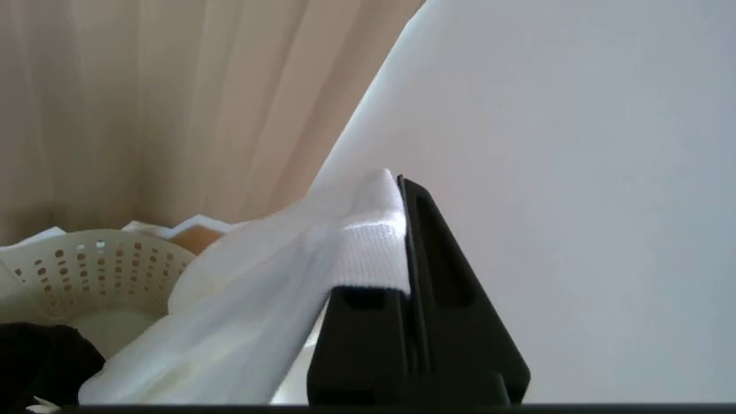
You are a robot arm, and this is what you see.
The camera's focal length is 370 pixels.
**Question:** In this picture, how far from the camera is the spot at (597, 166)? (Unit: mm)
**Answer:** Its depth is about 546 millimetres.

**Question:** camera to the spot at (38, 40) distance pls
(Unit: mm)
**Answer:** 615 millimetres from the camera.

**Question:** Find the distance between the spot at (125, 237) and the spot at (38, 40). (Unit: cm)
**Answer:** I'd say 40.1 centimetres.

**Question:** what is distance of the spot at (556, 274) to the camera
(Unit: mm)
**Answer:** Approximately 605 millimetres.

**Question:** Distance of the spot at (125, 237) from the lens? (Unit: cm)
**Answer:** Roughly 81.7 centimetres from the viewpoint.

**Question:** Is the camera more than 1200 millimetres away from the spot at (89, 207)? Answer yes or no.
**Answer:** No.

